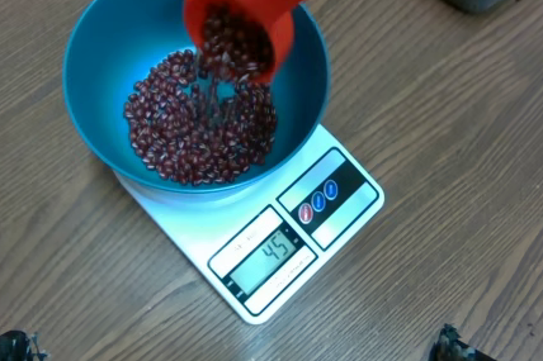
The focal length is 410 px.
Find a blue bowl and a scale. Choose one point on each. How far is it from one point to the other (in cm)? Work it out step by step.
Blue bowl: at (128, 32), depth ~ 29.8 cm
Scale: at (258, 233), depth ~ 31.2 cm
Gap in the image plane ~ 17.5 cm
Depth gap = 31.2 - 29.8 = 1.4 cm
Distance = sqrt(gap in the image plane**2 + depth gap**2) = sqrt(17.5**2 + 1.4**2) = 17.6 cm
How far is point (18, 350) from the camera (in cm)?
9.0
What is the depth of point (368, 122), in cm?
36.5
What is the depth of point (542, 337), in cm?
32.2
